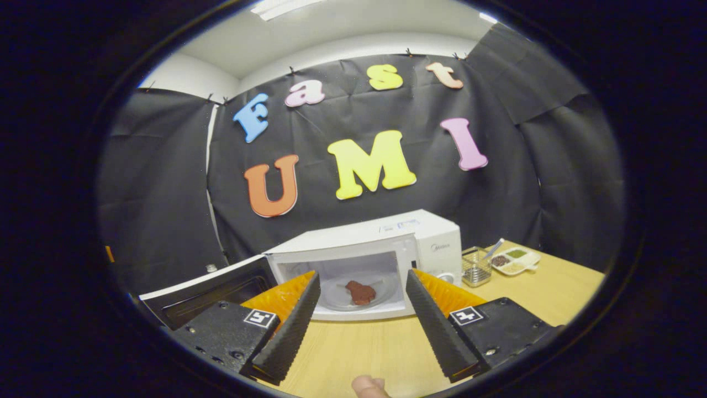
Q: Given the microwave at (386, 244) and the spot at pixel (258, 188), return the one farther from the camera.
A: The spot at pixel (258, 188).
Q: Is the spot at pixel (343, 267) further away from the camera than the spot at pixel (428, 174)? (Y/N)
A: N.
Q: i need the depth for the spot at pixel (500, 252)
(in centimetres)
A: About 48.7 cm.
Q: distance camera the spot at pixel (439, 90)
(in centimetres)
A: About 72.1 cm.
Q: Report the depth value at the spot at pixel (506, 179). (in centimetres)
A: About 65.9 cm.
Q: What's the distance to the spot at pixel (446, 227) from the camera position in centimetres?
A: About 31.4 cm.
